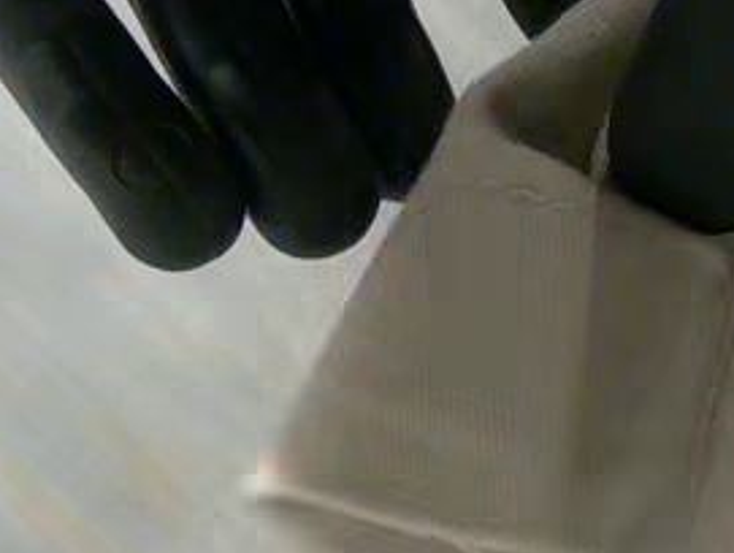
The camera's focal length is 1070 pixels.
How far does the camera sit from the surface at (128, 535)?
Approx. 669 millimetres

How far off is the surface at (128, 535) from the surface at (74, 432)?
Approx. 72 millimetres

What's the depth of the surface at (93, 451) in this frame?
Approx. 675 millimetres

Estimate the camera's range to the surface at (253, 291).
Approx. 692 millimetres

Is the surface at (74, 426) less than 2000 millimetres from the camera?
Yes

